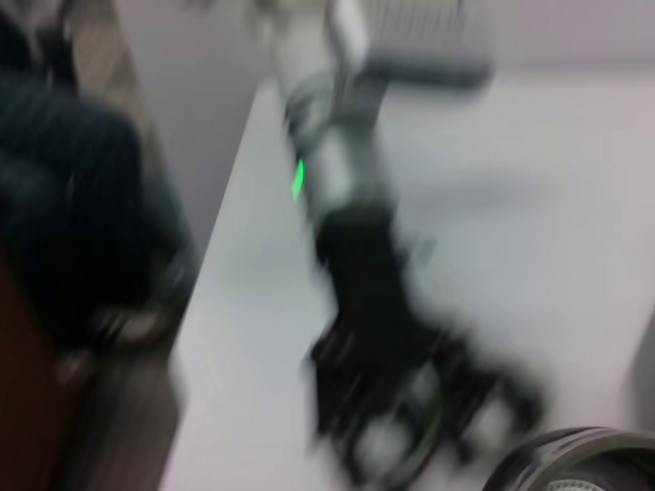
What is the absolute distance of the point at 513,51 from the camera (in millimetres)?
696

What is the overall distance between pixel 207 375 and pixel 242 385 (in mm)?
31

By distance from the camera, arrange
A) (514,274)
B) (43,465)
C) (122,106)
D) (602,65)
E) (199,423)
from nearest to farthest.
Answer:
(199,423)
(514,274)
(602,65)
(43,465)
(122,106)

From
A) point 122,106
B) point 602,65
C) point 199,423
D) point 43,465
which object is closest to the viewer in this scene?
point 199,423

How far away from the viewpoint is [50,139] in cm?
121.0

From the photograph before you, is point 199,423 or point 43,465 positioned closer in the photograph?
point 199,423

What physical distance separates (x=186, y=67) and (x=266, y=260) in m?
0.30

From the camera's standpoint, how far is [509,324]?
516 mm

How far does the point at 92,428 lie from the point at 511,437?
1.20m

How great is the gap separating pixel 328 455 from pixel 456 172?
1.090 feet

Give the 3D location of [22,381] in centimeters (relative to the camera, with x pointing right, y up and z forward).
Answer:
(-59.6, -25.4, 119.5)

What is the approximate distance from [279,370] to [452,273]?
0.583 ft

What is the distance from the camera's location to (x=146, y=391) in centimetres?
142.9

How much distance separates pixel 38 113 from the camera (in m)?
1.19

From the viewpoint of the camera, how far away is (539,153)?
26.02 inches

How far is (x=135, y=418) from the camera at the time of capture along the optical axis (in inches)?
54.74

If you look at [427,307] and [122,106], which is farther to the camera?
[122,106]

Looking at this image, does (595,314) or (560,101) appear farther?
(560,101)

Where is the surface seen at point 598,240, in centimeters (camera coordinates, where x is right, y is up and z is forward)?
(24.2, 0.7, 57.2)

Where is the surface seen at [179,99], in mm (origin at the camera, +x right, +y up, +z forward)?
(-194, 187, 783)

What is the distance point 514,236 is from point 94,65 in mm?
2358

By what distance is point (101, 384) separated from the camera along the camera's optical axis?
1455 mm

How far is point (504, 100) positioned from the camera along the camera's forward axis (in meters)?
0.73
